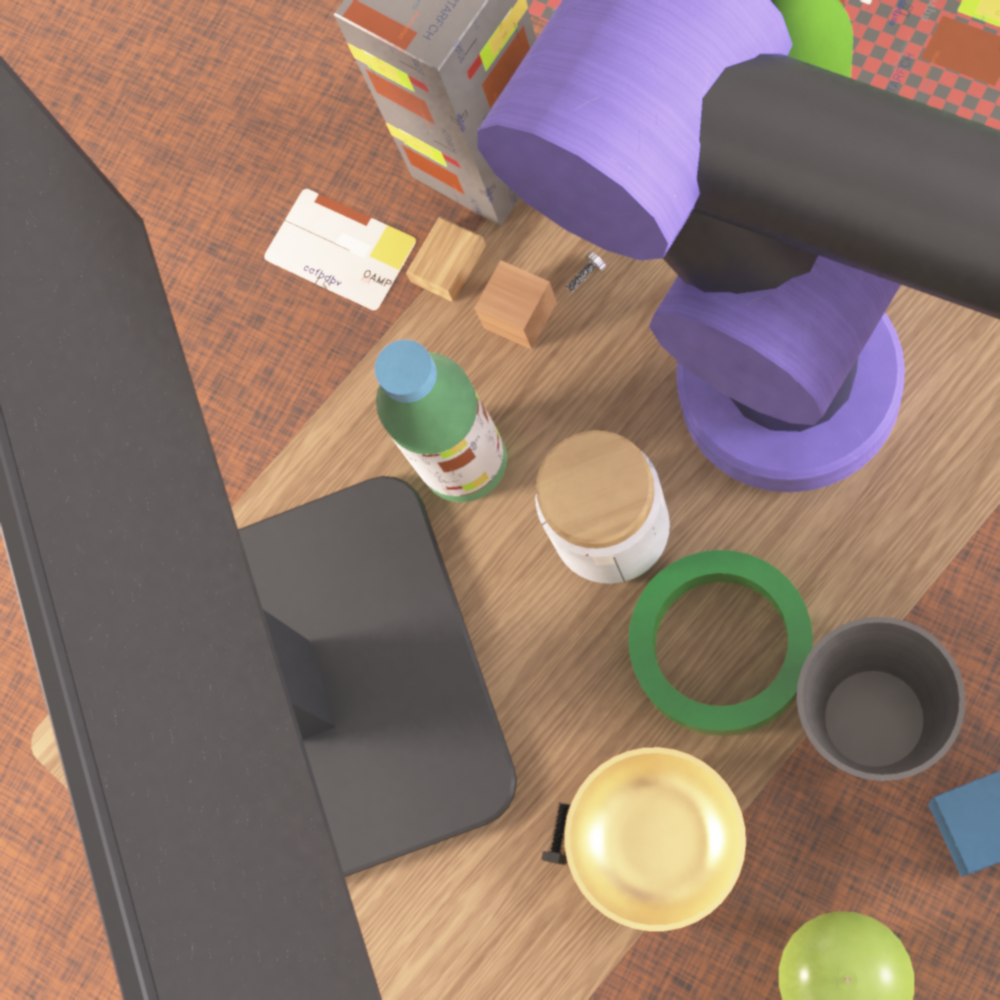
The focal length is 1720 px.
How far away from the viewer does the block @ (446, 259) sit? 106.7 centimetres.
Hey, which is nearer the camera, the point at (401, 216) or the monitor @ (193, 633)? The monitor @ (193, 633).
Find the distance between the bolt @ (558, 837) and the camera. 97.0 centimetres.
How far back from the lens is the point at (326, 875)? 81.0 centimetres.
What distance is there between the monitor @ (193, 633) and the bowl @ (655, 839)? 34.2 centimetres.
